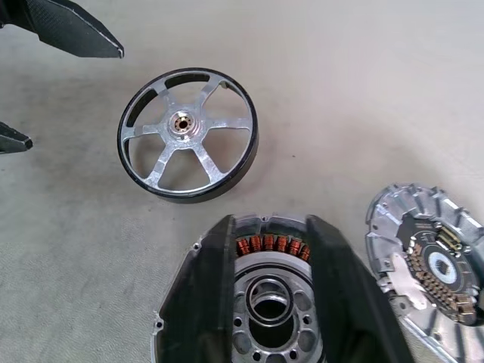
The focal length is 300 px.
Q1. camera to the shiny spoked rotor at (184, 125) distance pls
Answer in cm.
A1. The shiny spoked rotor at (184, 125) sits about 17.0 centimetres away.

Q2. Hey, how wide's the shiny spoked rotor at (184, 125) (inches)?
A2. The shiny spoked rotor at (184, 125): about 3.1 inches.

